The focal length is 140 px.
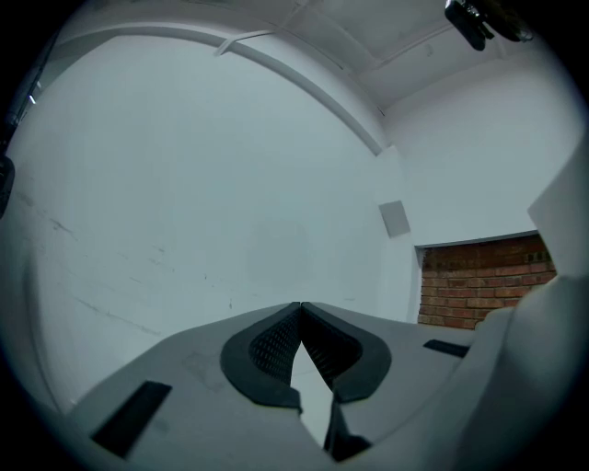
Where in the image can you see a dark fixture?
[479, 20]

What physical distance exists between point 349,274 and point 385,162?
0.83 metres

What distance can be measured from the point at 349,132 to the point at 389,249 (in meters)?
0.79

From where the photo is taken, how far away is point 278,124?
1.478 feet

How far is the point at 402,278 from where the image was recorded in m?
0.66

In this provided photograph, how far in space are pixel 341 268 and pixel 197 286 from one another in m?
0.49

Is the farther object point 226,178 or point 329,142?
point 329,142

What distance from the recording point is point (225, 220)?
33.0cm

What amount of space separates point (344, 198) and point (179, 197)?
1.983ft

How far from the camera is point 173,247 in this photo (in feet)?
0.84

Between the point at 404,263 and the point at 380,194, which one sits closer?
the point at 404,263

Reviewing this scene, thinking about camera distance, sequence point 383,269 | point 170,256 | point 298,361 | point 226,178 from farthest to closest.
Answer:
point 383,269, point 298,361, point 226,178, point 170,256

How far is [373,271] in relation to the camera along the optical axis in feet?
2.17

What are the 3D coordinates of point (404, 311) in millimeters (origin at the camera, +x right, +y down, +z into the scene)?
(587, 410, 591)

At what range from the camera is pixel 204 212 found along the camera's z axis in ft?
1.00

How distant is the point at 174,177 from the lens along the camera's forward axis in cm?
26.5

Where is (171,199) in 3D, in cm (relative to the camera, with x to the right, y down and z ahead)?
(-29.9, -8.9, 26.1)

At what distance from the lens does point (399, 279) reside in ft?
2.21
